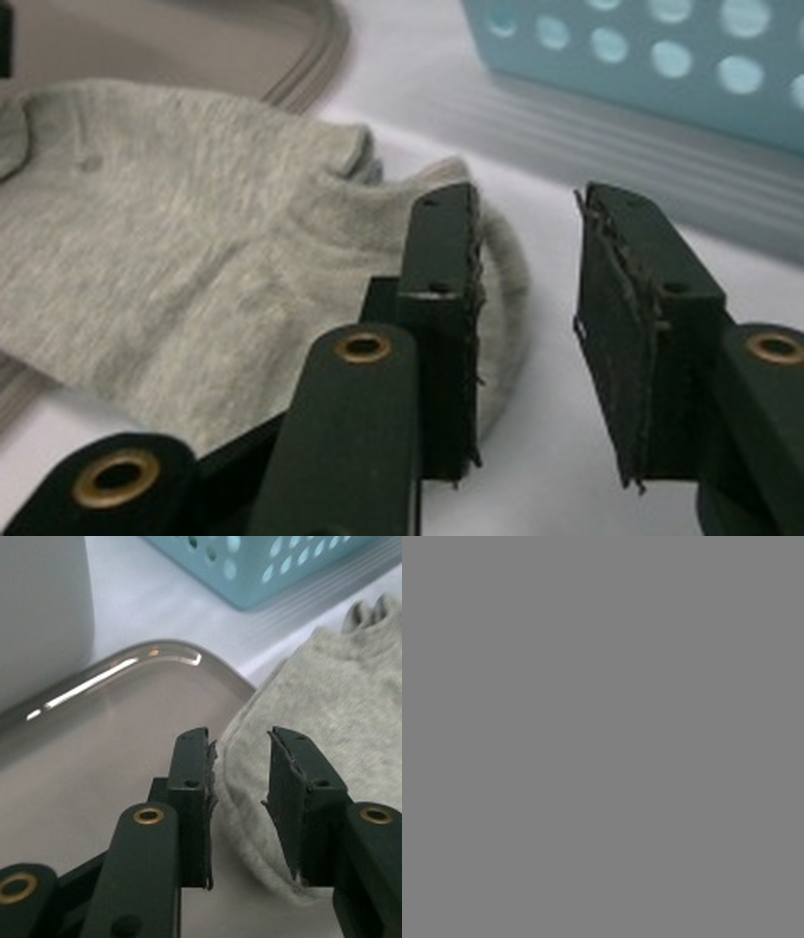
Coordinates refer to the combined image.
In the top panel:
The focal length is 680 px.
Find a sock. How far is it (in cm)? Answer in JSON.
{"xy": [166, 244], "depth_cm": 16.4}
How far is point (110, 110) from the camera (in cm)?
18.8
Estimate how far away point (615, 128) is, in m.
0.169
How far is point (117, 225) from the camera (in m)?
0.171
